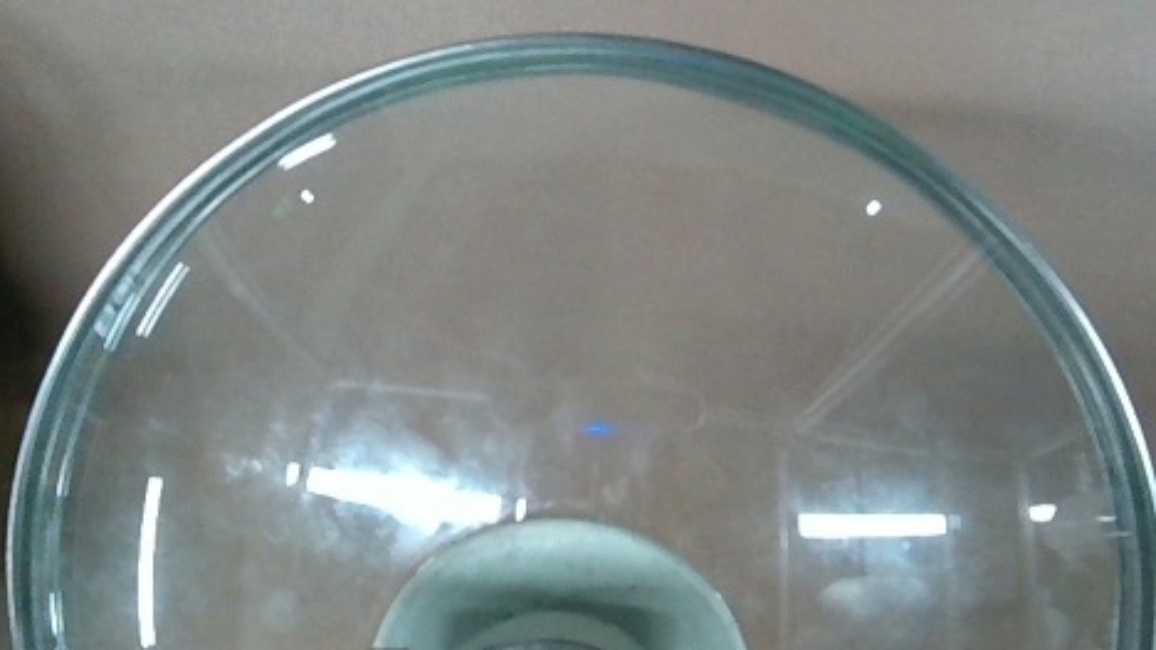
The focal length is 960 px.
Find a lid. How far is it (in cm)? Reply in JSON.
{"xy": [927, 527], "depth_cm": 29.6}
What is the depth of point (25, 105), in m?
0.427
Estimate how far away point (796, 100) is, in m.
0.186
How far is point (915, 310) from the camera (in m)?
0.320
